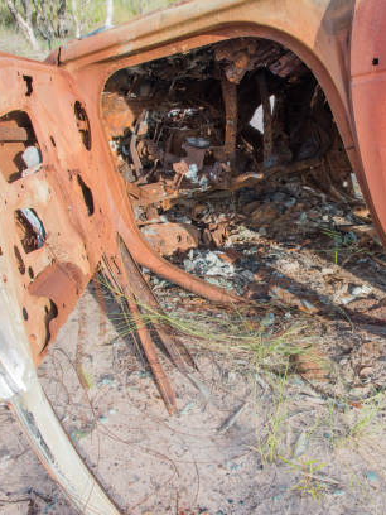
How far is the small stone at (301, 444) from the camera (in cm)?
201.8
